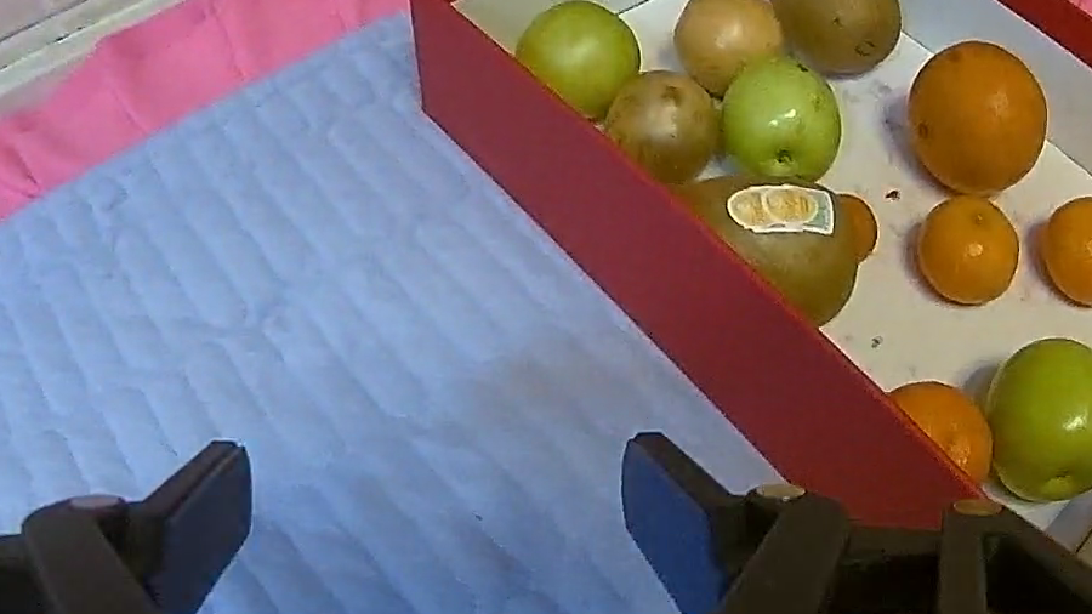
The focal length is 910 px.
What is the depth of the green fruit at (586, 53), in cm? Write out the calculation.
Physical span: about 4.1 cm
Edge pixels: (539, 15), (624, 84)
Span in the image = sqrt((624 - 539)^2 + (84 - 15)^2) = 109 px
Distance = focal length * physical span / span in the image = 910 * 4.1 / 109 = 34.2 cm
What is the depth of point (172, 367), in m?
0.289
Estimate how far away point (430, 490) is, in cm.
25.7
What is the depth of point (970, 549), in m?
0.078
